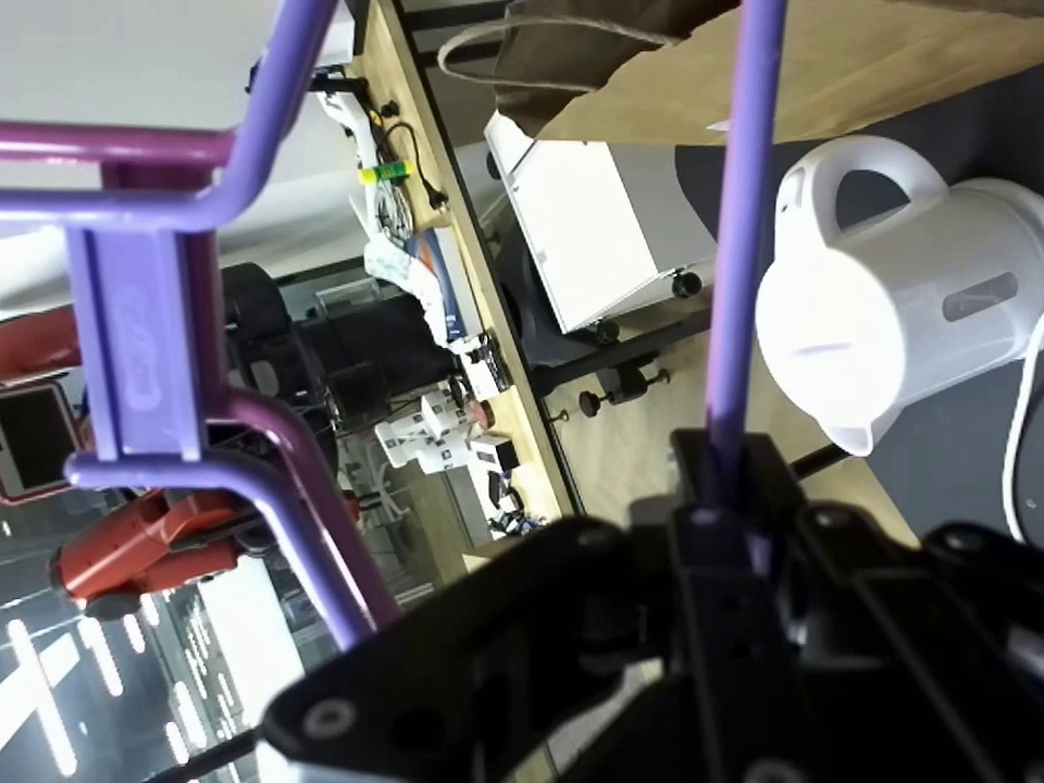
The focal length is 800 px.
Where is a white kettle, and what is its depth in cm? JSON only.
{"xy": [904, 300], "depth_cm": 46.5}
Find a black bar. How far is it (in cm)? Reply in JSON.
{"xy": [546, 376], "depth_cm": 178.5}
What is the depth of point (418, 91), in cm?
156.8
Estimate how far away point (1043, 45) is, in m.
0.454
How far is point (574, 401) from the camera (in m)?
2.408
